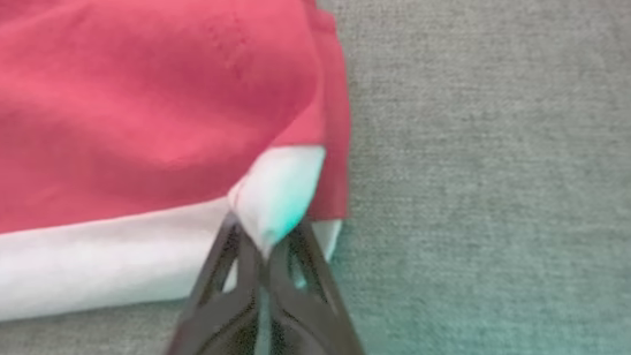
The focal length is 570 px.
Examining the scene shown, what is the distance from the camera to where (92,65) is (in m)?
0.120

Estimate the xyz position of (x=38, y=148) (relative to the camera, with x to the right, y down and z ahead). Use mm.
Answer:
(-56, -6, 111)

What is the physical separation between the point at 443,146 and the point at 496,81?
23 millimetres

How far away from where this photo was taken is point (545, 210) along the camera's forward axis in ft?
0.375

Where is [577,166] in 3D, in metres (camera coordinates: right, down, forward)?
(0.052, -0.002, 0.119)

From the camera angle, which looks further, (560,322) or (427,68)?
(427,68)

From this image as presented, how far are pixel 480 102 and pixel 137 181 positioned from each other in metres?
0.076

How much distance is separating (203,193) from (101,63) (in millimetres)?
39

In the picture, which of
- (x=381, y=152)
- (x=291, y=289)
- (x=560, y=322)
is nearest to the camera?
(x=291, y=289)

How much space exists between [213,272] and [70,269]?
0.036 metres

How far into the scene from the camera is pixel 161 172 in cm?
10.8

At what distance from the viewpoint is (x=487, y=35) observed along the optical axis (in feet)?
0.467

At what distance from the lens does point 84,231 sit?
107 mm

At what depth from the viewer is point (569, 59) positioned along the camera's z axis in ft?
0.447

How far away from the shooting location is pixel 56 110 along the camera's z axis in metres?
0.112

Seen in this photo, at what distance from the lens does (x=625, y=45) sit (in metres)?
0.138

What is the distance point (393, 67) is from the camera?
0.137 metres

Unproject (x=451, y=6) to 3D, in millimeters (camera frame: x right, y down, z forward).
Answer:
(35, -44, 149)

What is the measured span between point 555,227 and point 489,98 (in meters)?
0.033

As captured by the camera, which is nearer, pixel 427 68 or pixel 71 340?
pixel 71 340

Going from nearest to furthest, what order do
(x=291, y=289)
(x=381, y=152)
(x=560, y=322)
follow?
1. (x=291, y=289)
2. (x=560, y=322)
3. (x=381, y=152)

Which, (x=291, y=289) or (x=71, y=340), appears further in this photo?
(x=71, y=340)
